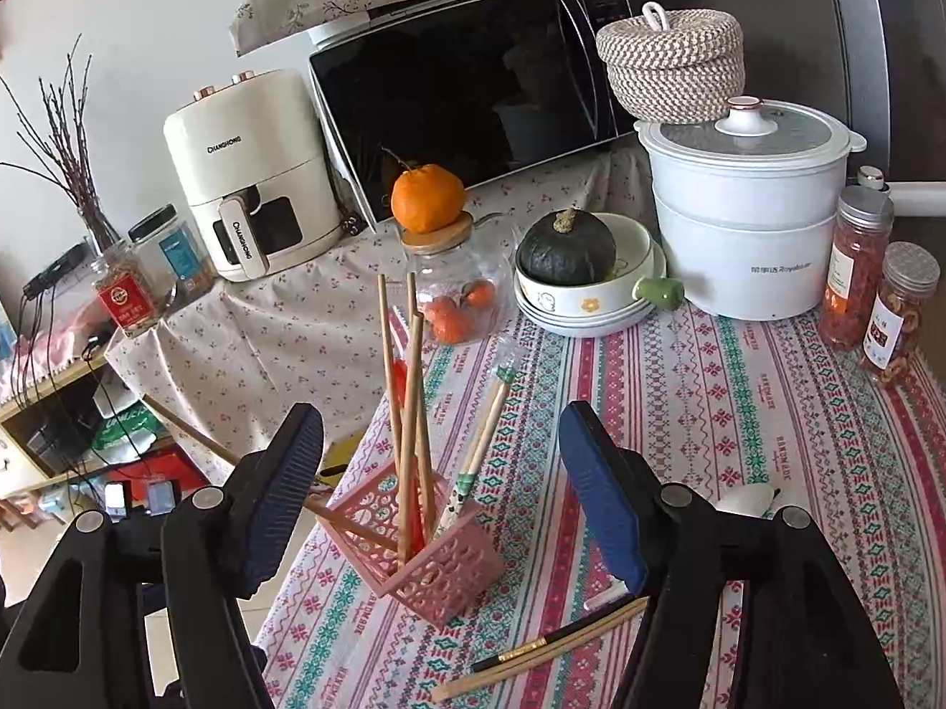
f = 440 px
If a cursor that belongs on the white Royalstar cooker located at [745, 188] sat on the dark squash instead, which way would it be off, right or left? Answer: Left
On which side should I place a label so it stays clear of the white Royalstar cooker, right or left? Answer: Left
